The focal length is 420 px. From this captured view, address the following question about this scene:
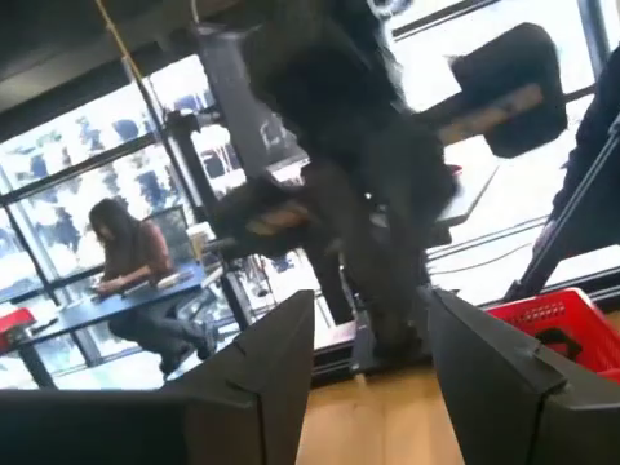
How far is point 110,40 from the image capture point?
9.505 ft

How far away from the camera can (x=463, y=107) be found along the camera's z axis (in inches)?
7.83

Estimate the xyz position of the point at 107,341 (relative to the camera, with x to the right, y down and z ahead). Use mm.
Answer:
(-1633, 885, 3454)

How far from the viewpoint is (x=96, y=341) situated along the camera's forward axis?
11.311 feet

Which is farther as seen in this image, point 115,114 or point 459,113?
point 115,114

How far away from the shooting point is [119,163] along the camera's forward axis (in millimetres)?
3207

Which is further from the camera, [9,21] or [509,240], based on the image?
[9,21]

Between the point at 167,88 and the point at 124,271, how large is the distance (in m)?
1.34

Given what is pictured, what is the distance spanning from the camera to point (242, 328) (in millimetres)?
2230

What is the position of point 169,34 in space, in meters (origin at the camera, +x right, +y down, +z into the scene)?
(-0.936, -1.331, 2.853)

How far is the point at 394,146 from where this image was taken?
7.97 inches

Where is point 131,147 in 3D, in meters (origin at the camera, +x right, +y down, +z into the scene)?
(-1.319, -0.626, 3.163)

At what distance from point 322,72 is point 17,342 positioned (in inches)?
95.49

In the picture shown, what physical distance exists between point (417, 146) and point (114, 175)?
3.42 metres

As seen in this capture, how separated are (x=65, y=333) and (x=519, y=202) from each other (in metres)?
2.57

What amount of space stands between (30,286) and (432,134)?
4.17 m

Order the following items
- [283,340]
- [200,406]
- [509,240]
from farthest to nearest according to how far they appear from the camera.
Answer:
[509,240] → [283,340] → [200,406]

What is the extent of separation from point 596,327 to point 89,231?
3.61m

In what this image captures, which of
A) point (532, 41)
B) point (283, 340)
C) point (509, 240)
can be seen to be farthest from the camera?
point (509, 240)

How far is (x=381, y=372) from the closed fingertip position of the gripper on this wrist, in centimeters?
44.7

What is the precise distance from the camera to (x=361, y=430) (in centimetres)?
44.2

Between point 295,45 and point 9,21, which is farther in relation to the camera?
point 9,21

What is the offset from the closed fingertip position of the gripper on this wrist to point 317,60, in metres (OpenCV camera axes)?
(-0.013, -0.097, 0.079)

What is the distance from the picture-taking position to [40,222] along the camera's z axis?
342.2 cm

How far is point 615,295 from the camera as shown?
45.7cm

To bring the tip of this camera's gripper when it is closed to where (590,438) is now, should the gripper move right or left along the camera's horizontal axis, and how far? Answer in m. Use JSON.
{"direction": "right", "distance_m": 0.017}

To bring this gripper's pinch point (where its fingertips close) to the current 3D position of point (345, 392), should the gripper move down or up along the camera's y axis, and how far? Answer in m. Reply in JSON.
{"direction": "down", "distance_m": 0.180}
